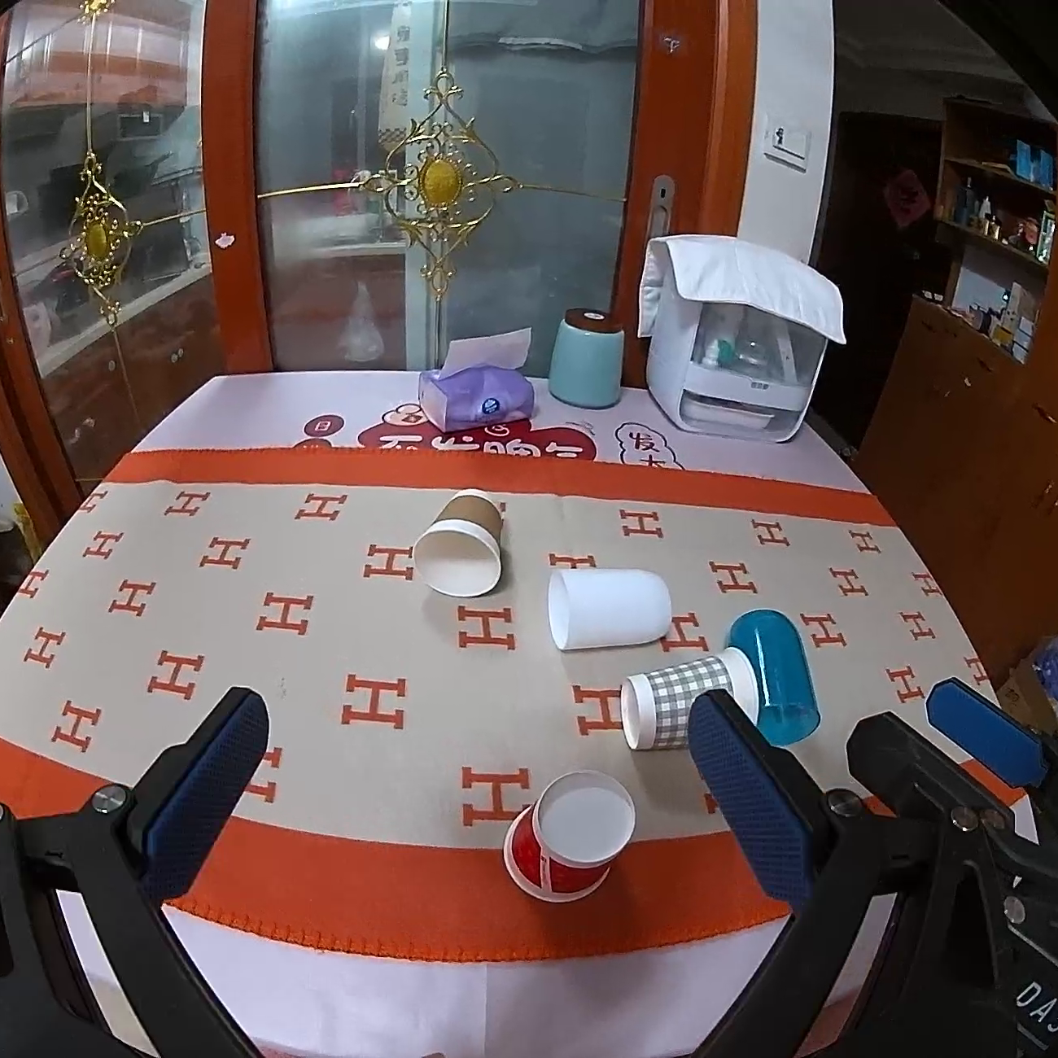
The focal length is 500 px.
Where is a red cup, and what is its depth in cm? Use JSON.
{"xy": [562, 846], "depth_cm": 21.7}
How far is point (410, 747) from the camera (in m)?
0.333
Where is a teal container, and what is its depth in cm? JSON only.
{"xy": [589, 339], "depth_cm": 66.0}
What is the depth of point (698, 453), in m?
0.657
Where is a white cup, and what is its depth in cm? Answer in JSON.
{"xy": [594, 608], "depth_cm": 37.1}
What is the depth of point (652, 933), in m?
0.231
